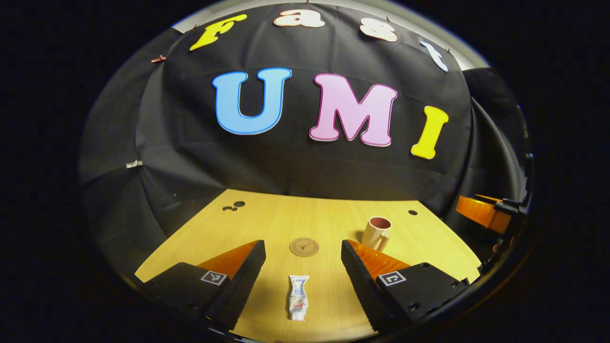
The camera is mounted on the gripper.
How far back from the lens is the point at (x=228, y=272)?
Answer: 7.5 centimeters
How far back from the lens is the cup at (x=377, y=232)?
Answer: 36.3 centimeters
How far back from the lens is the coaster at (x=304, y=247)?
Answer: 40.3 centimeters
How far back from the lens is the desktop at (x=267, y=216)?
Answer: 53.0 centimeters
